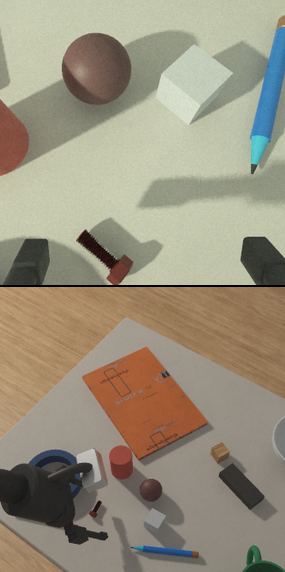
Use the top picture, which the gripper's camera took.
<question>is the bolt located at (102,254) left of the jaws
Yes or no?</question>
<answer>Yes</answer>
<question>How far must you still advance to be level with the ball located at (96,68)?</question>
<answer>4.6 cm</answer>
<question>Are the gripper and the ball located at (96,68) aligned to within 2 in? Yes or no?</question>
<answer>No</answer>
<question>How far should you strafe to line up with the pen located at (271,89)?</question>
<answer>8.0 cm right</answer>
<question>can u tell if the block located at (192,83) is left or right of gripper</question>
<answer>Right</answer>
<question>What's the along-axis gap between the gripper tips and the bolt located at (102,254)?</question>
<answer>1.8 cm</answer>
